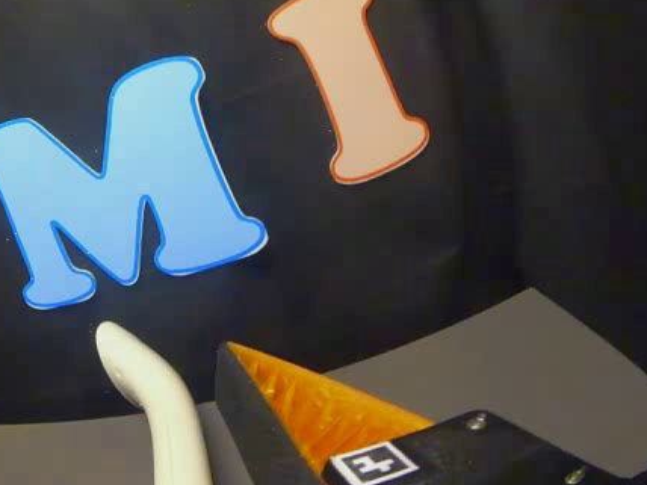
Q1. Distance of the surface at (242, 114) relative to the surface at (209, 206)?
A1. approx 14.5 centimeters

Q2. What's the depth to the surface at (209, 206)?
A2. The depth is 63.9 centimeters.

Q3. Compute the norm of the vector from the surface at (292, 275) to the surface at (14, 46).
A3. Around 53.2 centimeters.

